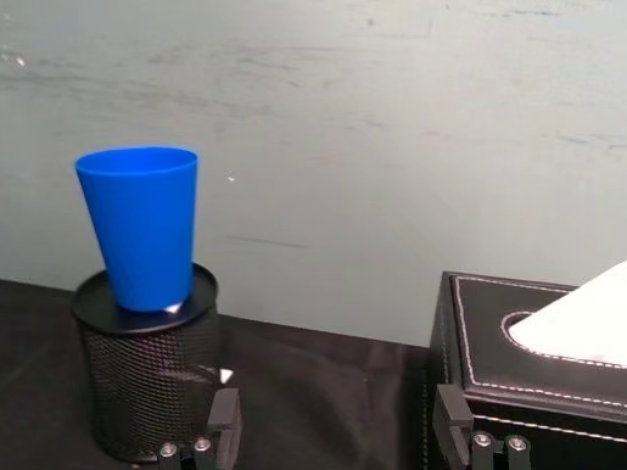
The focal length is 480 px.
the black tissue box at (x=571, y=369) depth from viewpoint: 241 mm.
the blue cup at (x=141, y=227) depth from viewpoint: 238 mm.
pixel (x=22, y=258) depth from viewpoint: 835 mm.
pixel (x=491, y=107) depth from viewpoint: 563 mm.
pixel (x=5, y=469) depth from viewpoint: 273 mm.
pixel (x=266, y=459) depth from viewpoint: 289 mm.
